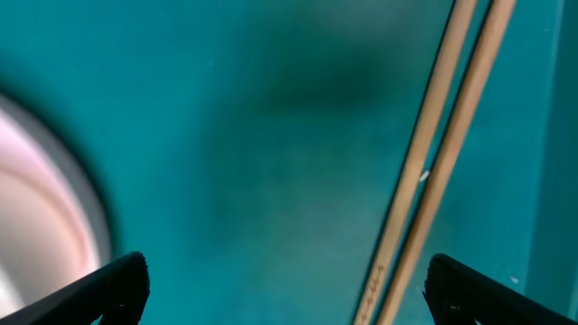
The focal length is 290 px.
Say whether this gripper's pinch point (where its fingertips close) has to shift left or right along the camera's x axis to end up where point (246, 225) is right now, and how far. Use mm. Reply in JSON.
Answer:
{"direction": "left", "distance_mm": 22}

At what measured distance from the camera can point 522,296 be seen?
0.216 feet

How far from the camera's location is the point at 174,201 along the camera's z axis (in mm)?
161

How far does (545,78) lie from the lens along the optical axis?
0.116 meters

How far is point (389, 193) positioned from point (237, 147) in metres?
0.077

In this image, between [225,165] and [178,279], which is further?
[178,279]

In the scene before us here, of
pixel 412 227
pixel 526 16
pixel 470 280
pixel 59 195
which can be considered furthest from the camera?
pixel 59 195

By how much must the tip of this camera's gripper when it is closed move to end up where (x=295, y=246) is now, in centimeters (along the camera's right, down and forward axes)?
(0.5, 1.1, 6.3)

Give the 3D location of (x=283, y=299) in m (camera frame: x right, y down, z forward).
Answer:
(-0.002, 0.080, 0.171)

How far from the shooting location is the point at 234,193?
0.505ft

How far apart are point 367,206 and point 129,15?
0.144m

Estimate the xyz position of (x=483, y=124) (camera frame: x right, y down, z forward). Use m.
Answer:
(0.085, -0.016, 0.125)

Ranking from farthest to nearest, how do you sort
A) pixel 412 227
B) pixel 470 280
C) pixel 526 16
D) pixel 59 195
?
pixel 59 195 → pixel 412 227 → pixel 526 16 → pixel 470 280

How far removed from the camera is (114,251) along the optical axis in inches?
7.05

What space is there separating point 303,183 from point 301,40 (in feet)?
0.218

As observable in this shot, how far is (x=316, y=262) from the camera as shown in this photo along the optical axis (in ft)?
0.522

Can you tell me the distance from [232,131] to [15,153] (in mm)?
125

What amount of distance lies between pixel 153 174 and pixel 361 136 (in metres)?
0.110

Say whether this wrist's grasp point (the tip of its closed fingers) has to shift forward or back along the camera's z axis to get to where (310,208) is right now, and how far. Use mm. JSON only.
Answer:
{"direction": "forward", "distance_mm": 55}

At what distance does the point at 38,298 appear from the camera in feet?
0.640

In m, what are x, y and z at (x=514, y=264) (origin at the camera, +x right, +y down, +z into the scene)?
(0.112, 0.051, 0.142)

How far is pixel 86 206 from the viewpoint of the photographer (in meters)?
0.166

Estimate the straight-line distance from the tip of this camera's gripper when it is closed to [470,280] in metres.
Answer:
0.052

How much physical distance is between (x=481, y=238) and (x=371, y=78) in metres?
0.094

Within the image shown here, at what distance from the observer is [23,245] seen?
0.181 metres

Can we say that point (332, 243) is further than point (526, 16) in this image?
Yes

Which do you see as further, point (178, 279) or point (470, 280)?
point (178, 279)
